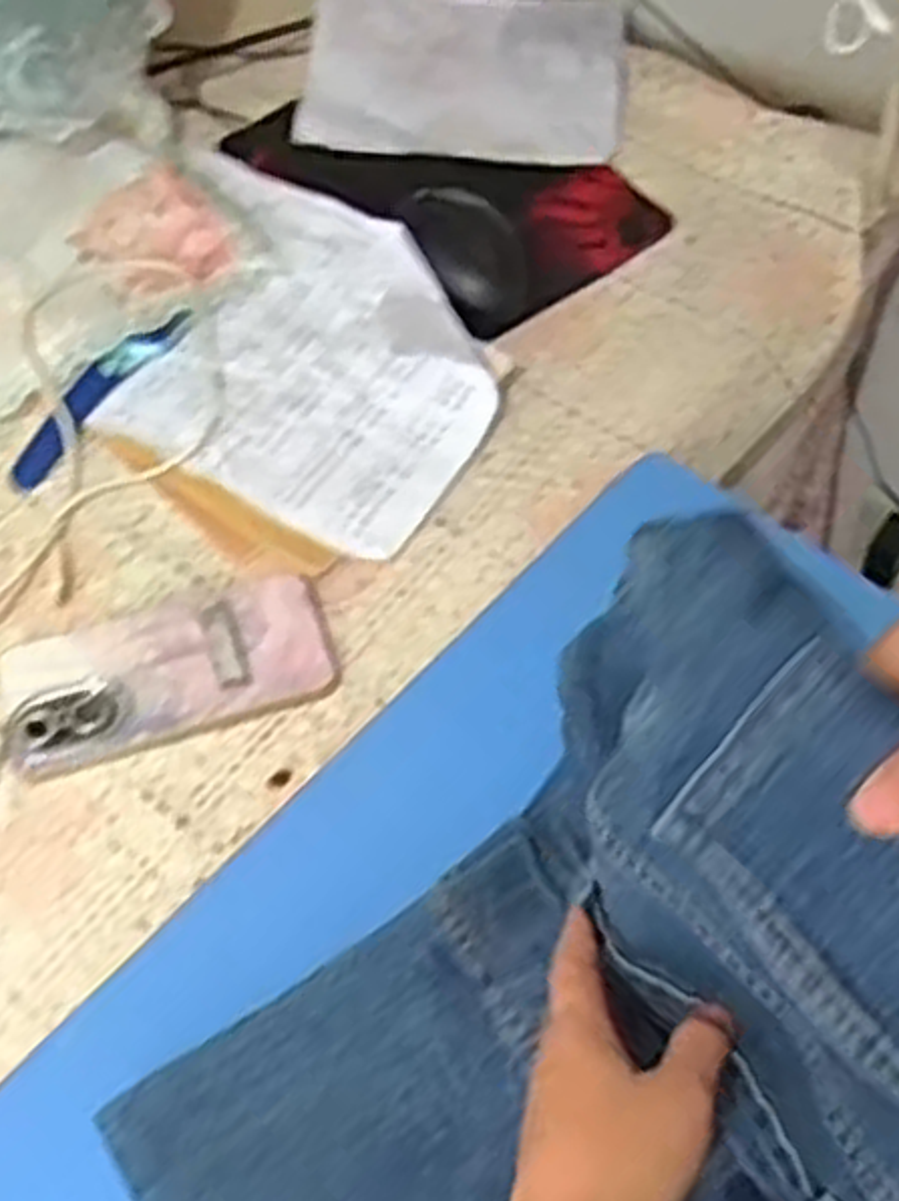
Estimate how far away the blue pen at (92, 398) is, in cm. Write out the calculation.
Edges: (182, 310), (11, 487)
Actual span parallel to the image plane ≈ 14.1 cm
Span in the image = √((182 - 11)² + (487 - 310)²) = 246 px
Focal length ≈ 1360 px
Depth = focal length × actual span / span in the image = 1360 × 14.1 / 246 = 78.0 cm
